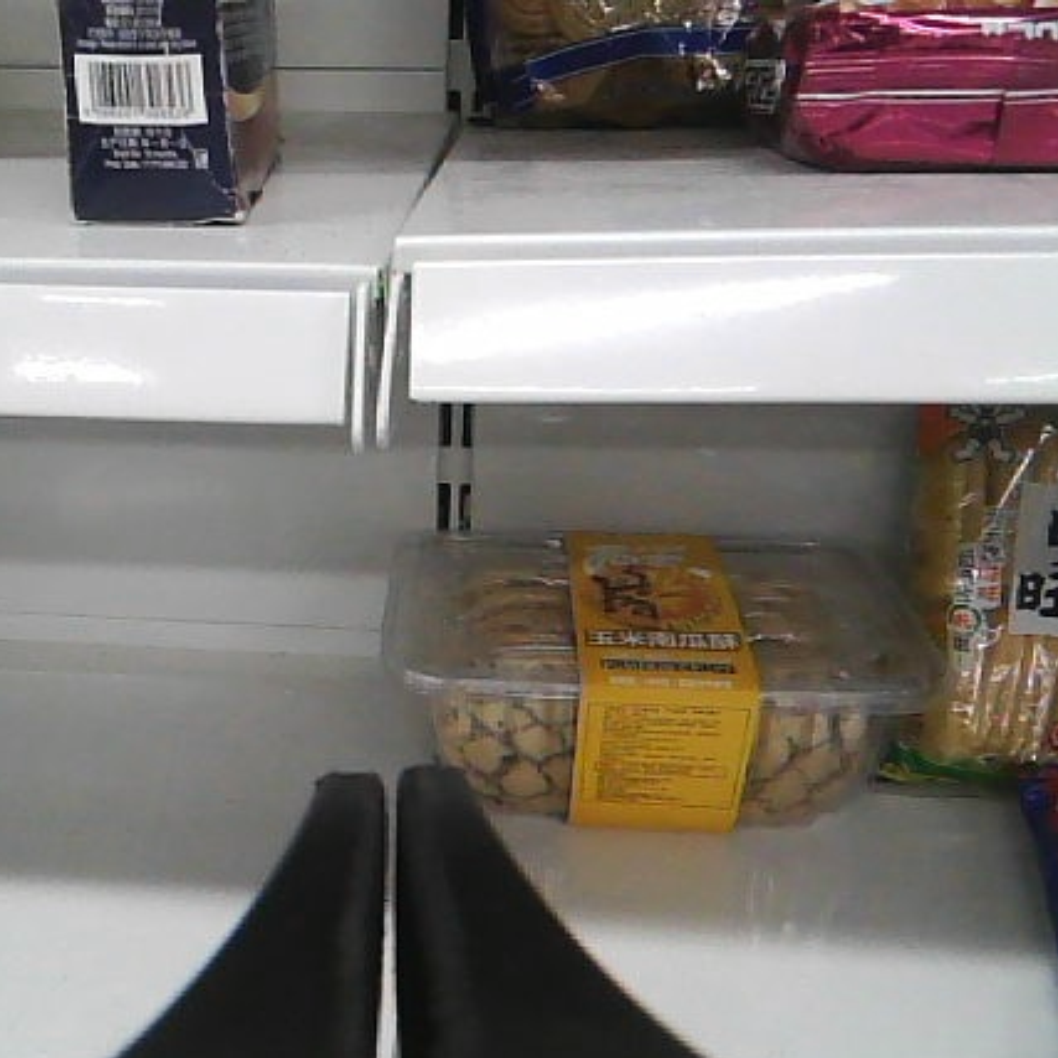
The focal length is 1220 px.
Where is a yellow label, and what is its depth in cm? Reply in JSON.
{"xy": [657, 682], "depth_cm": 51.6}
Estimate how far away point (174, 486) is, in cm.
67.5
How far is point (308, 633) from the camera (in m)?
0.704
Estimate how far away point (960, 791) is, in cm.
59.5
